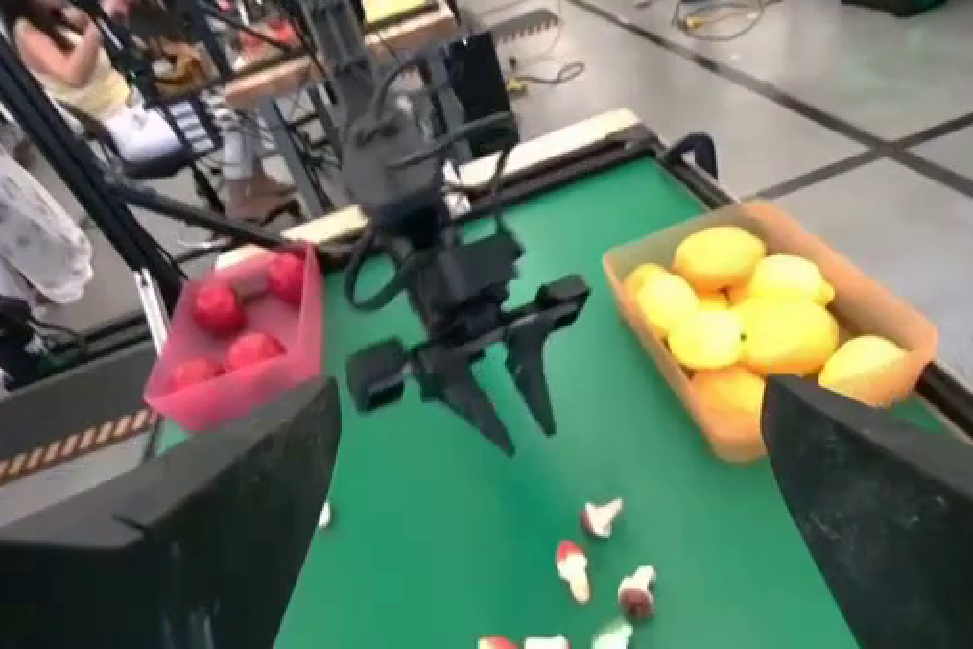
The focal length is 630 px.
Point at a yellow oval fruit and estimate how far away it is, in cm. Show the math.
Position in the image: (718, 254)
Endpoints: (674, 259), (760, 259)
Span in the image = 760 - 674 = 86 px
True span ≈ 7.6 cm
Distance from the camera = focal length * true span / span in the image = 630 * 7.6 / 86 = 55.7 cm
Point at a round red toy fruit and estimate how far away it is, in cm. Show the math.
Position in the image: (258, 344)
Endpoints: (226, 357), (277, 340)
Span in the image = sqrt((277 - 226)^2 + (357 - 340)^2) = 54 px
True span ≈ 5.9 cm
Distance from the camera = focal length * true span / span in the image = 630 * 5.9 / 54 = 68.8 cm
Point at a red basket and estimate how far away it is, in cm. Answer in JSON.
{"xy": [215, 400], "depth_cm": 69.6}
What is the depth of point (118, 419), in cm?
240.2
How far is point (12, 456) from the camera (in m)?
2.416
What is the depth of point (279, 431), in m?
0.085
